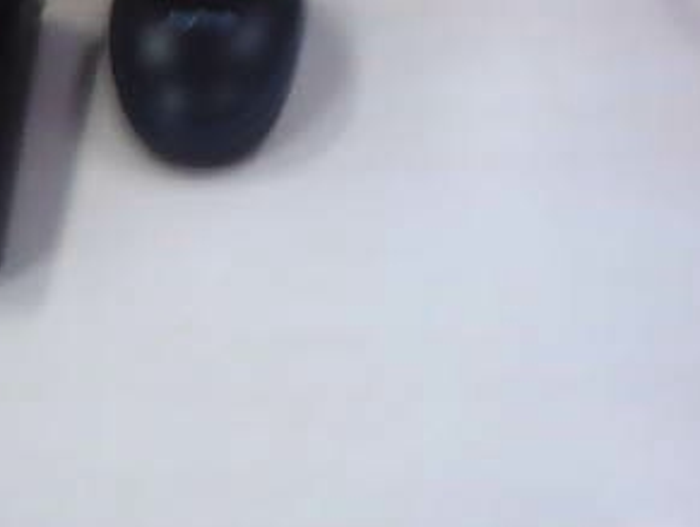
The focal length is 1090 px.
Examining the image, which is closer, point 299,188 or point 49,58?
point 299,188

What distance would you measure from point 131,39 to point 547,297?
141 millimetres

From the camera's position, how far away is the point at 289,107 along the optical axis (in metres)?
0.35

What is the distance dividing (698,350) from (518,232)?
5.6 cm

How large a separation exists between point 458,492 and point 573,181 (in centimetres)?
11.8

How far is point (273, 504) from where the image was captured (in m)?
0.24

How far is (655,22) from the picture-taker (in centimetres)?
39.9

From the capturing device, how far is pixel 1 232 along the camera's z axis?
28.6cm

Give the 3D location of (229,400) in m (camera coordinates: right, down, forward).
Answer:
(-0.029, 0.033, 0.261)

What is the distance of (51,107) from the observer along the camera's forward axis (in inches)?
13.39

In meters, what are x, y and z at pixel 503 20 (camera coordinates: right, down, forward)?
(0.054, -0.086, 0.395)

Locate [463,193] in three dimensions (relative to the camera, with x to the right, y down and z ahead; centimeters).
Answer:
(3.2, -2.0, 32.3)

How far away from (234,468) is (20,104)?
14.3cm

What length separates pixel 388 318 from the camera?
0.932ft

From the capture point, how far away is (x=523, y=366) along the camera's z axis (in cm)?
27.6

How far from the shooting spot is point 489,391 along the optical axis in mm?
270

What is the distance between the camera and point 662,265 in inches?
12.07

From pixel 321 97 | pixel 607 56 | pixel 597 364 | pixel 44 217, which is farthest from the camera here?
pixel 607 56

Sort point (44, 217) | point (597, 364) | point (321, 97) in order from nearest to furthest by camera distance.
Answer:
point (597, 364) < point (44, 217) < point (321, 97)

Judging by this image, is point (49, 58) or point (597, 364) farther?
point (49, 58)

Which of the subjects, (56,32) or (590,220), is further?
(56,32)

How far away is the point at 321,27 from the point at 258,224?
4.20 inches

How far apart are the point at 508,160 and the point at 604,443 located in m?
0.10
